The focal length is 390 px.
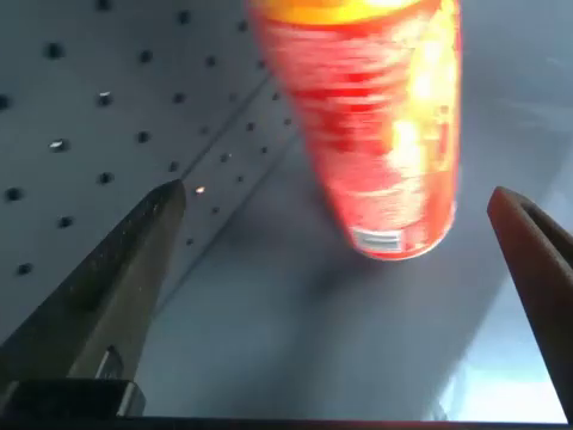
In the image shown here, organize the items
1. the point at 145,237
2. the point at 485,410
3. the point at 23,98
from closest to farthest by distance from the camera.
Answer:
1. the point at 145,237
2. the point at 23,98
3. the point at 485,410

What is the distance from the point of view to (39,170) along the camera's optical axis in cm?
15.1

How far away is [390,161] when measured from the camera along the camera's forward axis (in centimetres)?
13.8

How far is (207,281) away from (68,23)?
151 mm

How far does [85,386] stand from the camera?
66 mm

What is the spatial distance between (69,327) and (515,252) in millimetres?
110

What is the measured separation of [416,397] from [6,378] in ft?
0.554

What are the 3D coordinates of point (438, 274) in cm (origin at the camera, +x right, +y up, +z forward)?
(8.3, -3.2, 20.6)

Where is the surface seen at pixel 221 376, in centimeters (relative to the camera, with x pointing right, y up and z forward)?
(-3.5, -8.8, 21.2)

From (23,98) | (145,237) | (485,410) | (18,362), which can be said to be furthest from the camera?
(485,410)

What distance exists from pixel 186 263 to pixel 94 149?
98 mm

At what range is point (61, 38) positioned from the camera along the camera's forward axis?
137 mm

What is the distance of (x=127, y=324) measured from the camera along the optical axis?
89mm

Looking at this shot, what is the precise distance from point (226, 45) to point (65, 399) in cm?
17.0

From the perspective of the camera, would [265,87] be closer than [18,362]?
No

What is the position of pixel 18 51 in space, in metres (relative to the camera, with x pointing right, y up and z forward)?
(-0.086, 0.052, 0.129)

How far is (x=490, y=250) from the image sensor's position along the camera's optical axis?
20.7cm

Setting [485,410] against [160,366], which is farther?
[160,366]

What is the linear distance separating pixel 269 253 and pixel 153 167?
0.085 metres

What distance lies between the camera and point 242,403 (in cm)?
20.3

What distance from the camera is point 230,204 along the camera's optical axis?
0.251 m

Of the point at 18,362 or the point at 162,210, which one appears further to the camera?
the point at 162,210

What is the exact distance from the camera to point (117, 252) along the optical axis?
0.095 meters
